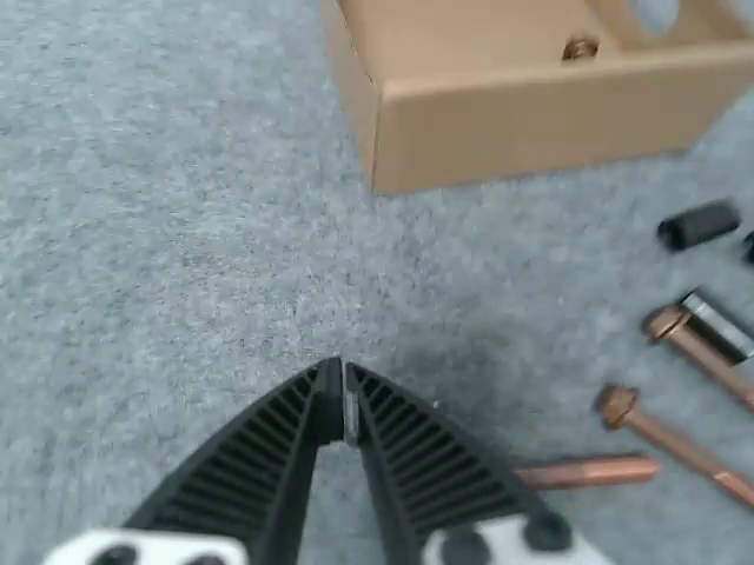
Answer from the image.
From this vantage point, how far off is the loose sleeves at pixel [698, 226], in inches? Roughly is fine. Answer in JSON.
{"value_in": 10}

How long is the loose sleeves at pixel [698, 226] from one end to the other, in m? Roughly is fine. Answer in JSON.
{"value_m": 0.04}

